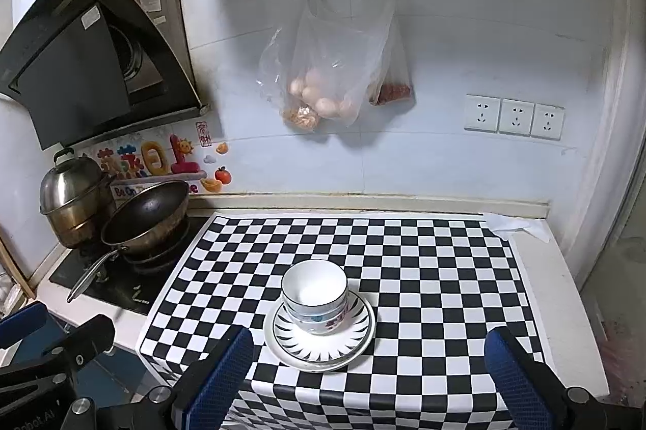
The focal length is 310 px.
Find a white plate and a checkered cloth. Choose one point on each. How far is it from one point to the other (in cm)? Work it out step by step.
White plate: at (308, 352), depth ≈ 51.0 cm
Checkered cloth: at (439, 281), depth ≈ 66.0 cm
Offset across the image ≈ 27.6 cm
Depth offset = 66.0 − 51.0 = 15.0 cm
Total distance = √(offset across the image² + depth offset²) = √(27.6² + 15.0²) = 31.4 cm
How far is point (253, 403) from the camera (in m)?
0.532
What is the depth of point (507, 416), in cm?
44.0
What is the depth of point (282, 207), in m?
0.912
